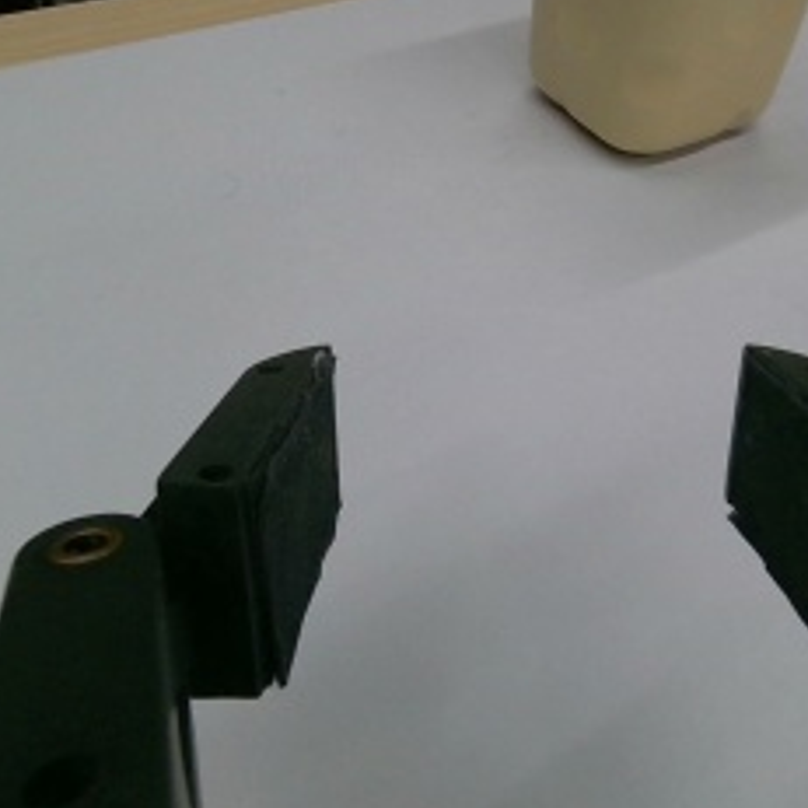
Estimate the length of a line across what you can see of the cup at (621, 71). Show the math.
Real size ≈ 9.7 cm
Opposite edges: (533, 71), (781, 71)
Apparent size = 781 - 533 = 248 px
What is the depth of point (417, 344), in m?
0.223
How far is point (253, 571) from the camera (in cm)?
7.5
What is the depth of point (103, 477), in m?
0.185
